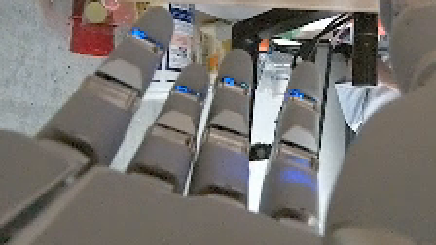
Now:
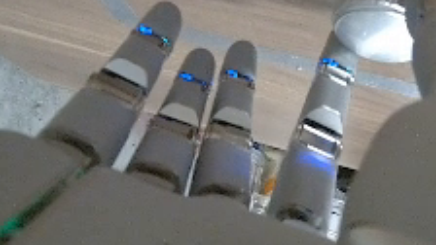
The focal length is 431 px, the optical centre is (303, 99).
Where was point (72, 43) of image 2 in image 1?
out of view
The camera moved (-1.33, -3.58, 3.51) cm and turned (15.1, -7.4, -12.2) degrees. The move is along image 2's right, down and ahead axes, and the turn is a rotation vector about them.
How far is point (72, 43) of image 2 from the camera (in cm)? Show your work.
In image 1: out of view, so can't triangulate
Estimated depth ≈ 36.0 cm
